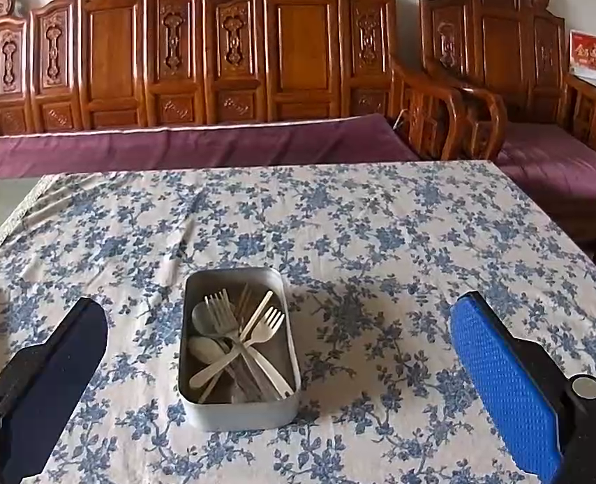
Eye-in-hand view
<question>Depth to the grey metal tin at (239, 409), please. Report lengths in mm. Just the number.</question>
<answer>386</answer>
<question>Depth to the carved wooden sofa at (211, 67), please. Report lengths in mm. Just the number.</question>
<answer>1392</answer>
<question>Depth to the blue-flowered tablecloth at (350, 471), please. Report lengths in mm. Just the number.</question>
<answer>377</answer>
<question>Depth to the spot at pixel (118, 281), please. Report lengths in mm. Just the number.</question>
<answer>594</answer>
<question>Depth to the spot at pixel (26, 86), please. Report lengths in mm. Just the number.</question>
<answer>1339</answer>
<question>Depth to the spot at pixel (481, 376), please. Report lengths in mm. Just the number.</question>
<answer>101</answer>
